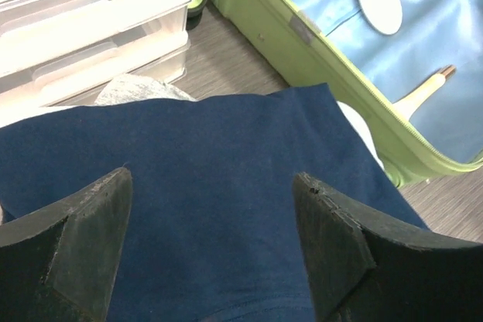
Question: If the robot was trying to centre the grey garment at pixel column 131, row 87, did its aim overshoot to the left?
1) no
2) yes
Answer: 1) no

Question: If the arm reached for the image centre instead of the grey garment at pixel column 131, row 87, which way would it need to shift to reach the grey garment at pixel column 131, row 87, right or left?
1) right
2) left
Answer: 2) left

